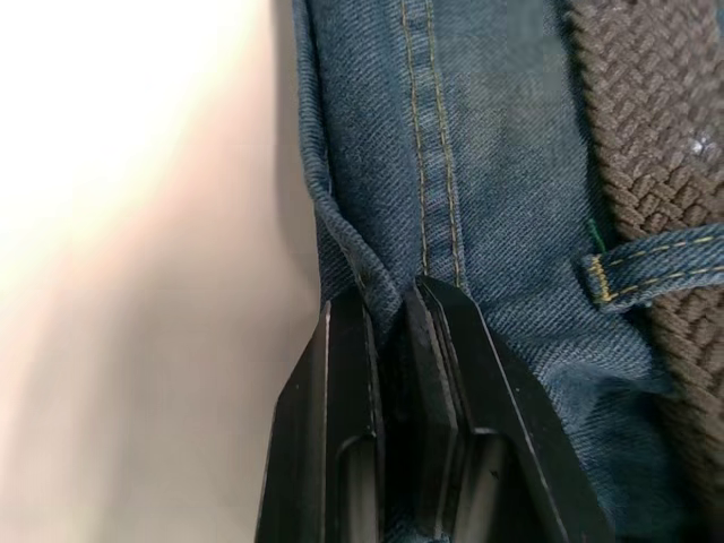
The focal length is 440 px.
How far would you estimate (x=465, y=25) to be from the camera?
4.41 inches

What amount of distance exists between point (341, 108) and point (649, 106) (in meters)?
0.076

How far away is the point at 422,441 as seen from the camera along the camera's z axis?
60 mm

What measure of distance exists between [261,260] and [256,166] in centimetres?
2.6

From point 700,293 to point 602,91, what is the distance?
0.054 meters

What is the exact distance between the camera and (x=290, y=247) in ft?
0.375

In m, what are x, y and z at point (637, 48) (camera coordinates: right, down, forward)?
(0.068, -0.055, 0.108)

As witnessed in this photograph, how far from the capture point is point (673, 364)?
8.7 centimetres

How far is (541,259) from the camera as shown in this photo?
10.1 centimetres

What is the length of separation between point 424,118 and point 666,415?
0.082 m

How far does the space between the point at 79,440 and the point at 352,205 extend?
89 mm

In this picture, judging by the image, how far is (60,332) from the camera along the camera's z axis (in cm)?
11.2

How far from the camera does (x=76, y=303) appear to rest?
114 millimetres

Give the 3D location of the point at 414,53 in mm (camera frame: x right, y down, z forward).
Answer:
(12, -52, 105)

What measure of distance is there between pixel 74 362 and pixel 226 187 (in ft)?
0.194

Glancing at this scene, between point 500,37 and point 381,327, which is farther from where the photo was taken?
point 500,37

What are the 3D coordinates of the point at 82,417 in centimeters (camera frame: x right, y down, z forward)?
(-7.0, 3.7, 10.8)

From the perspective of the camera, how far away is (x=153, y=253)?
0.117 meters

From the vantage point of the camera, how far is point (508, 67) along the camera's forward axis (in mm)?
112

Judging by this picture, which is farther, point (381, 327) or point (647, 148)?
point (647, 148)
